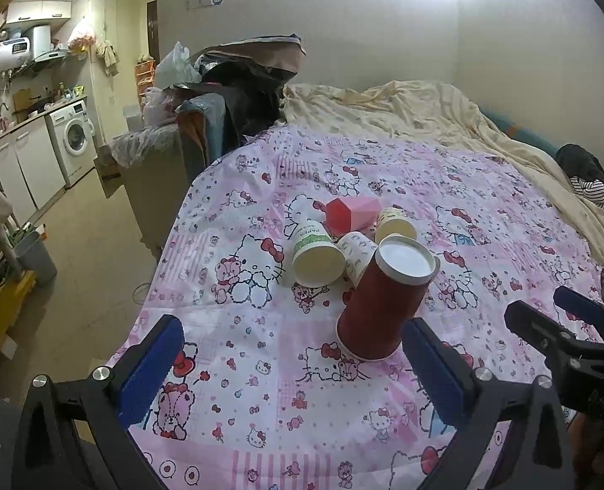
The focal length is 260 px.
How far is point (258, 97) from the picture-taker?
3.505ft

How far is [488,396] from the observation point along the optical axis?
2.02 inches

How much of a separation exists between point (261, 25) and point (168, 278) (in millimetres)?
1659

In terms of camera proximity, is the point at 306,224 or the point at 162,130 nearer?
the point at 306,224

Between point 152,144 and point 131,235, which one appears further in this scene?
point 131,235

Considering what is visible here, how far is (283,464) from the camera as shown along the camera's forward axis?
15.9cm

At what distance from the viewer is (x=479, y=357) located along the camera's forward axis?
10.21 inches

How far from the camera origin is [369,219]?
17.77 inches

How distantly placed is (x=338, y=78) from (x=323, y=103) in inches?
14.71

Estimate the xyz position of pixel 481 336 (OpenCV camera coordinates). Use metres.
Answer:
(0.262, 0.133, 0.293)

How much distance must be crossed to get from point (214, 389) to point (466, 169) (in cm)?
93.8

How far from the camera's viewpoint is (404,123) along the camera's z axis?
1.198m

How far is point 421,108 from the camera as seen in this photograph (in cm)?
126.8

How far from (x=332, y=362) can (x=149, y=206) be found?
2.865 ft

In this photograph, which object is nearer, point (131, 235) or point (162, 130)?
point (162, 130)

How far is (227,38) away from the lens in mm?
1213

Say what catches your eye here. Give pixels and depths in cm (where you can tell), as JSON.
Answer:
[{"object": "red paper cup", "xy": [383, 302], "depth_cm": 22.9}, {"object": "pink cup", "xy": [351, 212], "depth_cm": 41.6}, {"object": "cream blanket", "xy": [395, 109], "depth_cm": 127.4}, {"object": "patterned white cup", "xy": [360, 254], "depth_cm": 33.1}, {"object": "washing machine", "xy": [74, 141]}, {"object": "pink Hello Kitty sheet", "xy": [248, 294], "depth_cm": 32.1}]

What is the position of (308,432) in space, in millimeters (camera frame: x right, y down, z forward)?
(8, 170, 191)
